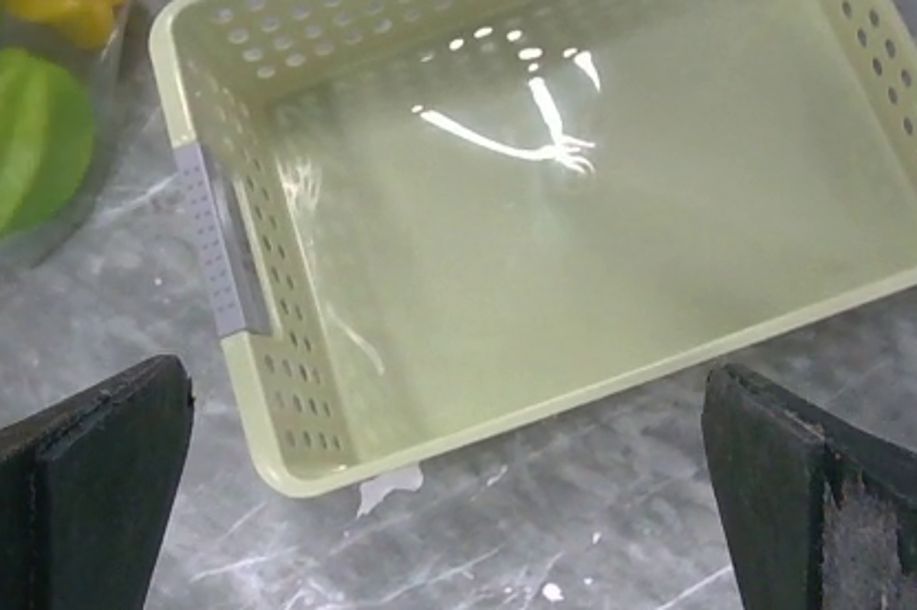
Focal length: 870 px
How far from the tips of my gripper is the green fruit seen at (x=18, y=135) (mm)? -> 322
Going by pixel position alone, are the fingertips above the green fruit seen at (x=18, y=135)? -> no
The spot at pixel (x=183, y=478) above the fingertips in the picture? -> no
